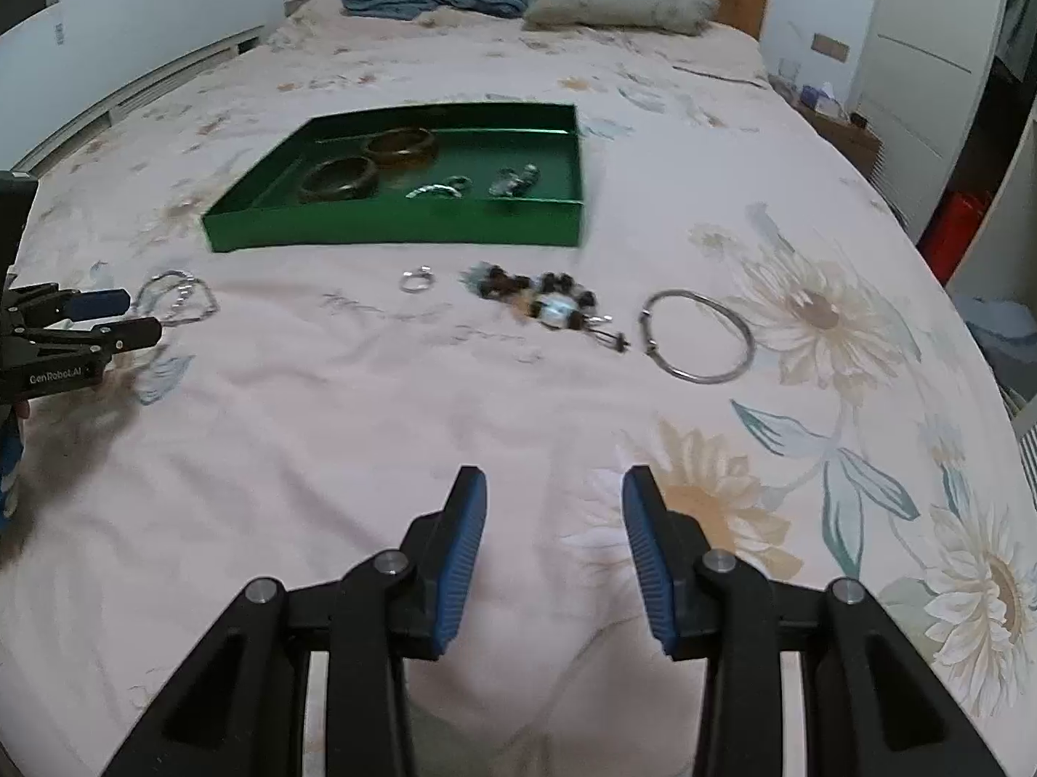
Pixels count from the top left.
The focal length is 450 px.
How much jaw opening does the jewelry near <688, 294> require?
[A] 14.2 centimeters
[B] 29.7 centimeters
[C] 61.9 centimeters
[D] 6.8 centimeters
D
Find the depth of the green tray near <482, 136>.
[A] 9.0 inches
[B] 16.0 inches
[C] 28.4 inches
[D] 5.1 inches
B
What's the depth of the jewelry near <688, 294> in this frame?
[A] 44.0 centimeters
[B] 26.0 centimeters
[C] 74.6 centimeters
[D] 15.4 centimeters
B
